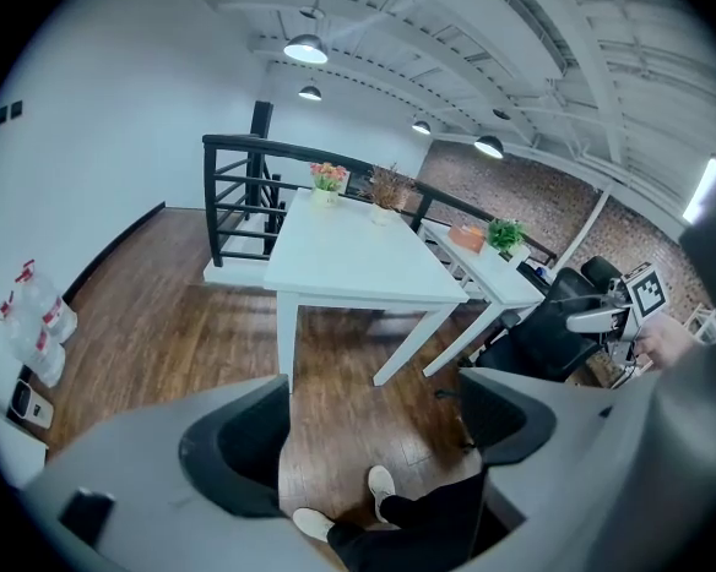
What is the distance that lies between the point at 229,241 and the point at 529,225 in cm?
527.7

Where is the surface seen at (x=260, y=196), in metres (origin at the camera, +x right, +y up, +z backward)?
(-1.195, 1.077, -1.999)

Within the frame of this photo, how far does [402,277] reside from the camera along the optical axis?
0.567 m

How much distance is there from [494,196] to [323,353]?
532.3cm

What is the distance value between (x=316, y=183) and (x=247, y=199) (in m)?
1.510

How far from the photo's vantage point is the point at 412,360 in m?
1.259

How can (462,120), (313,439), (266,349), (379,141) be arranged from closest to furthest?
(313,439)
(266,349)
(462,120)
(379,141)

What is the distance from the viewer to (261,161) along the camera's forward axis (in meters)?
1.707

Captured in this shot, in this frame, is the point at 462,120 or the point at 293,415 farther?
the point at 462,120

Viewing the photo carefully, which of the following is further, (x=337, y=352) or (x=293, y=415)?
(x=337, y=352)

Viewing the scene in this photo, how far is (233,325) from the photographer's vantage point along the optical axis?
3.577ft

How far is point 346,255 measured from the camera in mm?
569

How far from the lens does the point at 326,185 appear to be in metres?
0.766

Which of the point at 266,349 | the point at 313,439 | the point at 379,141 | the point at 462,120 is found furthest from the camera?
the point at 379,141

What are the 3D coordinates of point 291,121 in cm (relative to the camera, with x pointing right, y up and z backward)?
(-179.8, 421.3, -371.9)

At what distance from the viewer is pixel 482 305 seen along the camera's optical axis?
6.997 feet

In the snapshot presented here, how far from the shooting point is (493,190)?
3.769m

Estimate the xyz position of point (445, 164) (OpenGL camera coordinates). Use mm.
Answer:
(2839, 4031, -5053)

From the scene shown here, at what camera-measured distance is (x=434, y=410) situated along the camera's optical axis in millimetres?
989

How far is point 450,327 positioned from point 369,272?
4.810 ft

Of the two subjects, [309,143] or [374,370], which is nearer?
[374,370]

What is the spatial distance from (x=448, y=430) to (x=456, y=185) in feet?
20.002

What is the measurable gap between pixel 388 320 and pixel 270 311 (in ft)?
3.007
